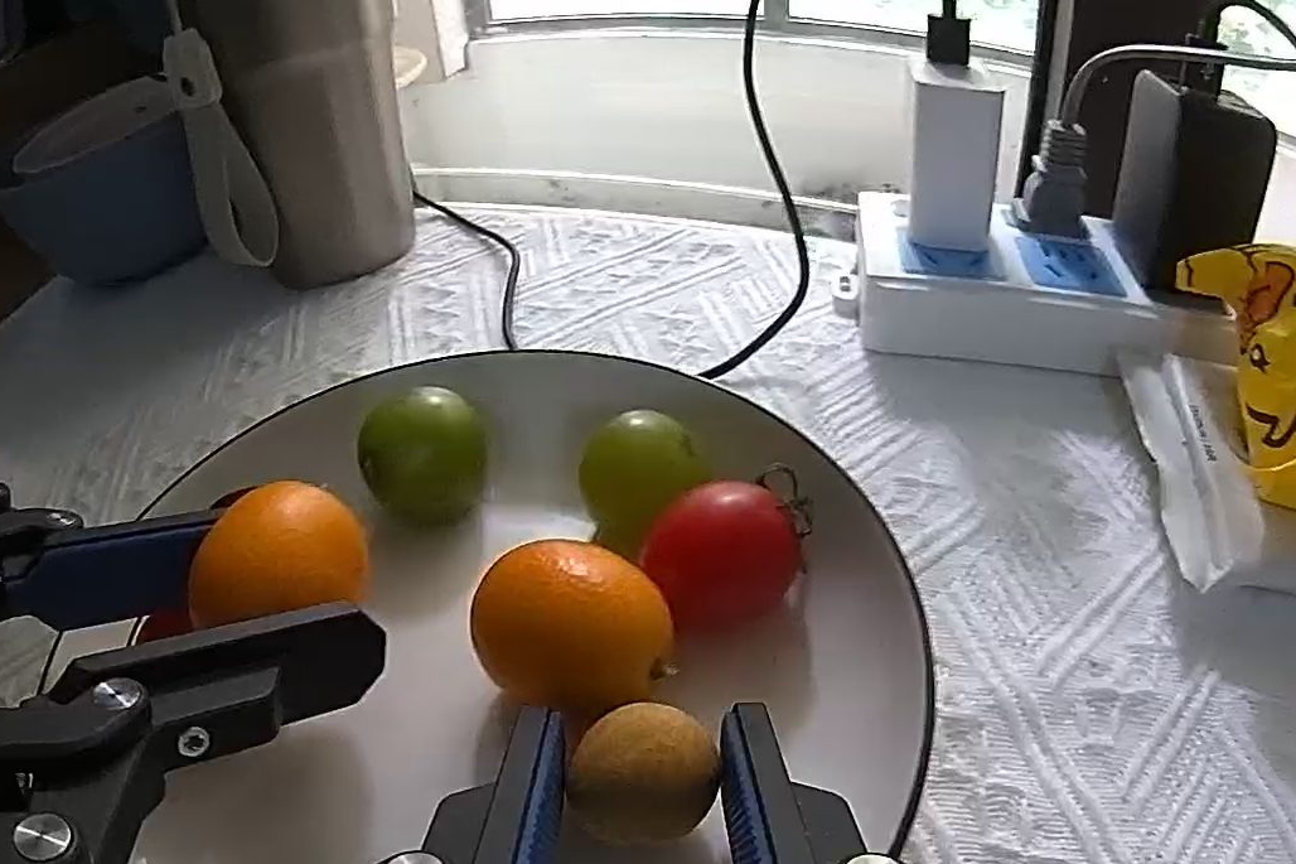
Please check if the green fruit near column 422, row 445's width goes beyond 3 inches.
no
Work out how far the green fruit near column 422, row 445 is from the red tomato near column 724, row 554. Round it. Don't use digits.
three inches
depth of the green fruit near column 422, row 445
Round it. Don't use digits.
seven inches
